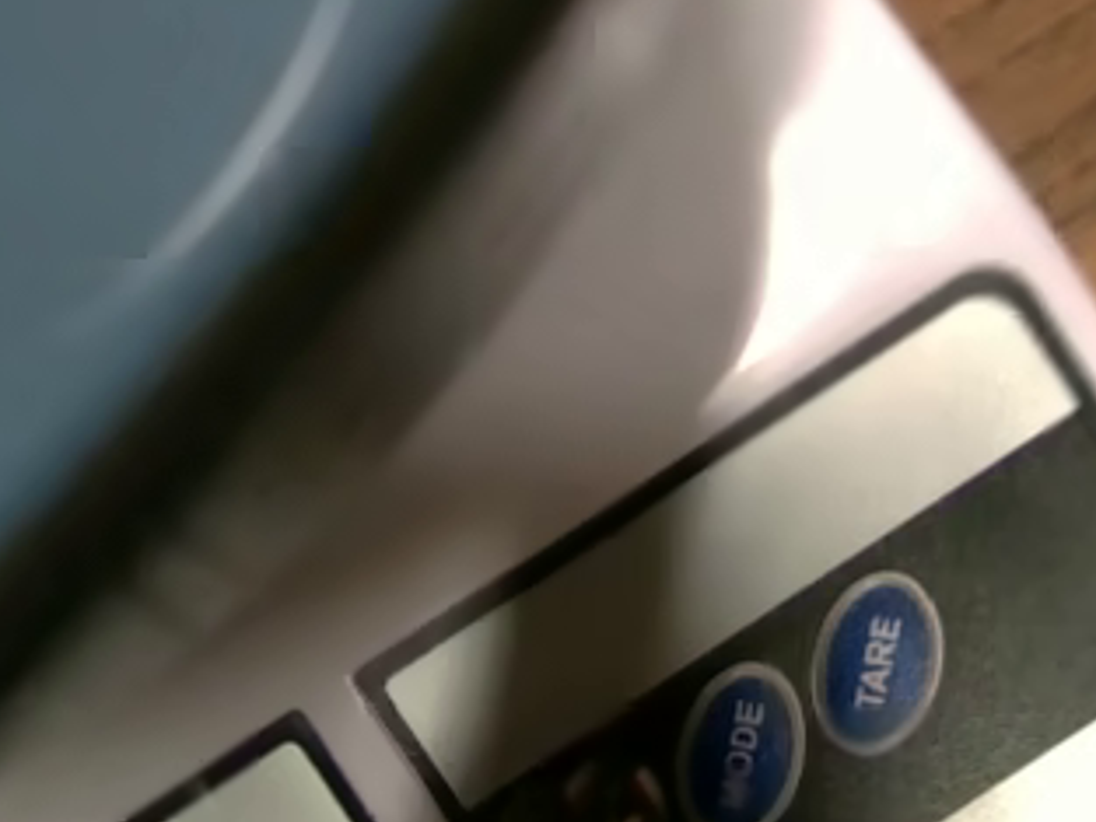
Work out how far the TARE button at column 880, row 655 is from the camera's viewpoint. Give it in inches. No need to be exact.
Roughly 4 inches.

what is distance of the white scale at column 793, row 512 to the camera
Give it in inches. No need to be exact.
It's about 4 inches away.

